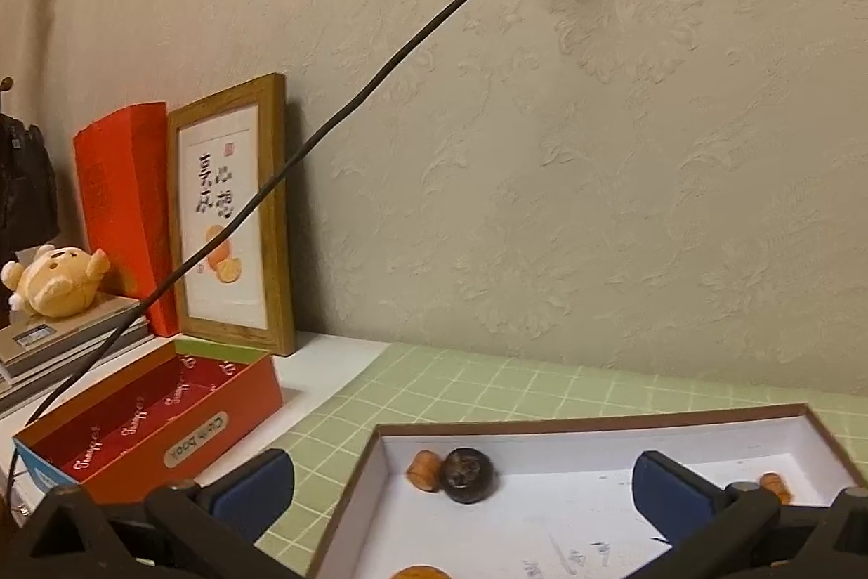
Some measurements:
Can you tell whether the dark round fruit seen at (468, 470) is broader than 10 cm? No
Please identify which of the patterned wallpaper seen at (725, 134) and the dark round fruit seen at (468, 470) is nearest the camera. dark round fruit
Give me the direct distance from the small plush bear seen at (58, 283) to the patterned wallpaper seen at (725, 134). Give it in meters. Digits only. 0.899
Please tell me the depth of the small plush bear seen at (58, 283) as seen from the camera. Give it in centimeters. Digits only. 62.6
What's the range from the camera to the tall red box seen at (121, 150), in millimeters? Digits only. 633
